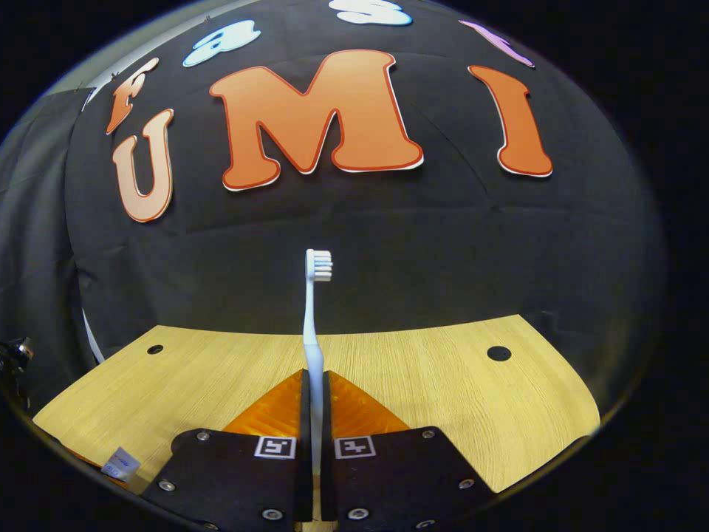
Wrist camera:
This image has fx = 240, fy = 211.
Of the two, the worktop at (428, 384) and the booth wall at (428, 244), the farther is the booth wall.
The camera depth at pixel (365, 188) is 0.40 m.
In this image, the depth of pixel (123, 273) is roughly 0.46 m.
